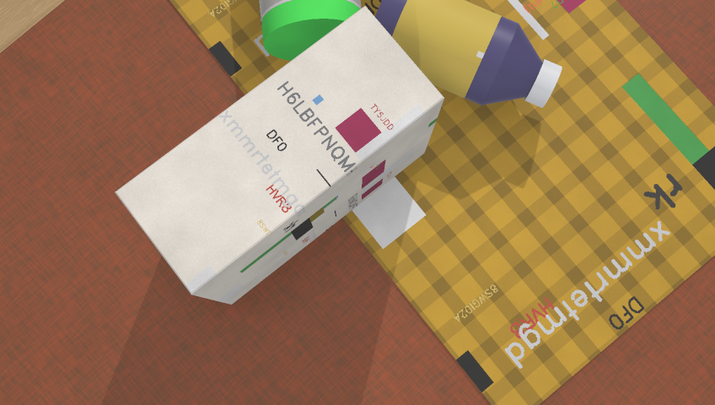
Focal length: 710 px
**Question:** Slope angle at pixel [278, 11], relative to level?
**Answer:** 37°.

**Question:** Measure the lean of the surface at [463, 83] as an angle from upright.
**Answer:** 24°.

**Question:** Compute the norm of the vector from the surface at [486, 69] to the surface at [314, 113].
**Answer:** 0.13 metres.

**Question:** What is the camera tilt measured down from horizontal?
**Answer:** 79°.

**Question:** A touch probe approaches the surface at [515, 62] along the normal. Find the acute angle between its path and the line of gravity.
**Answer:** 35°.

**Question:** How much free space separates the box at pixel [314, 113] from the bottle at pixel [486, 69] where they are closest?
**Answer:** 0.01 metres.

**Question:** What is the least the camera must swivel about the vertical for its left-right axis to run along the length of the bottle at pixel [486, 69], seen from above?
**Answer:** 25°.

